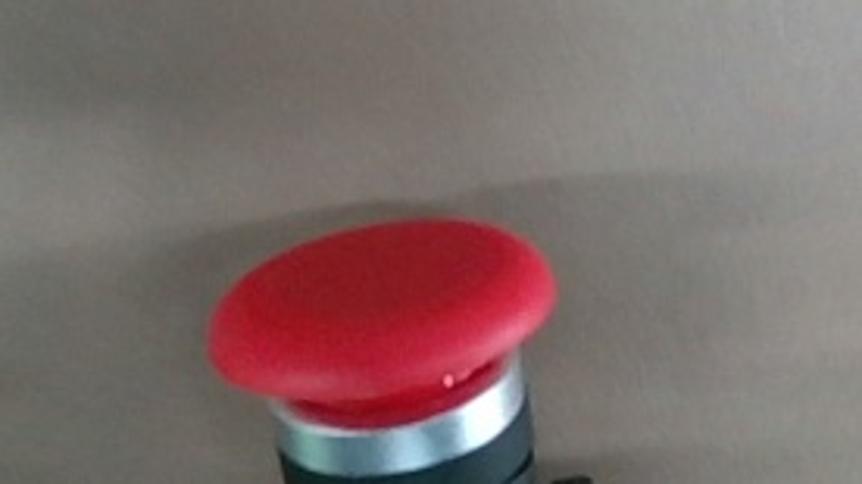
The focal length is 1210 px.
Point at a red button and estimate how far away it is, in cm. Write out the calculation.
Pixel: (373, 326)
Opposite edges: (215, 363), (553, 288)
Apparent size = √((553 - 215)² + (363 - 288)²) = 346 px
Physical size ≈ 4.0 cm
Distance = focal length · physical size / apparent size = 1210 · 4.0 / 346 = 14.0 cm
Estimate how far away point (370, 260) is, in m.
0.15
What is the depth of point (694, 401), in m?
0.18
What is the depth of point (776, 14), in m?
0.17
